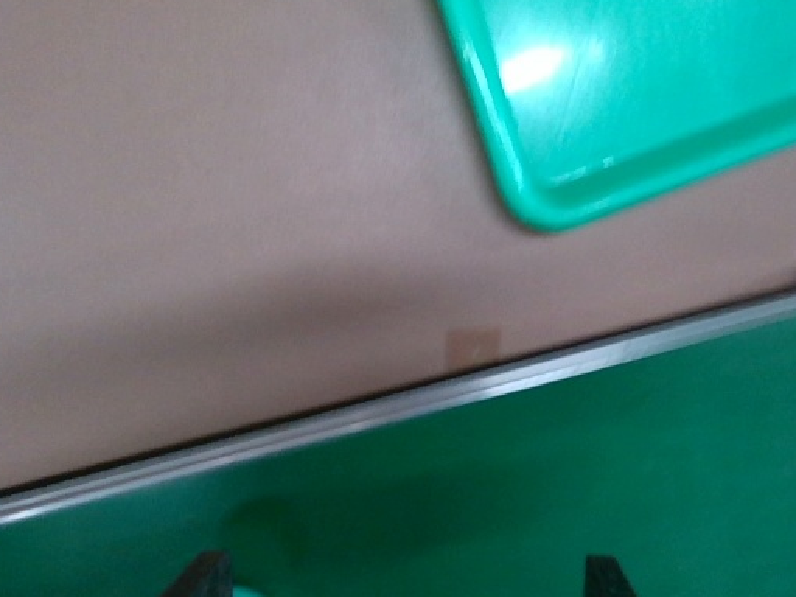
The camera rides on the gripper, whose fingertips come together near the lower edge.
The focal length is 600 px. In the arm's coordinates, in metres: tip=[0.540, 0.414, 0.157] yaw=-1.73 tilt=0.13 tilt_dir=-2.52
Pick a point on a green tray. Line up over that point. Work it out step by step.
Green tray: pixel (624, 89)
Going straight down, the gripper lands at: (405, 448)
Error right in the image ≈ 0.114 m
Error up in the image ≈ 0.157 m
Image right, in the arm's axes = (cos(yaw), sin(yaw)) = (cos(-1.73), sin(-1.73)) = (-0.159, -0.987)
Image up, in the arm's axes = (-sin(yaw), cos(yaw)) = (0.987, -0.159)
Move = error right × image right + error up × image up = 0.114 × (-0.159, -0.987) + 0.157 × (0.987, -0.159) = (0.137, -0.137) m
Goal = tip + move = (0.540, 0.414) + (0.137, -0.137) = (0.677, 0.277) m
Length of the move = √(0.137² + (-0.137)²) = 0.194 m
Lined up before the move (within 0.02 m)? 0.194 ≥ 0.02, so no
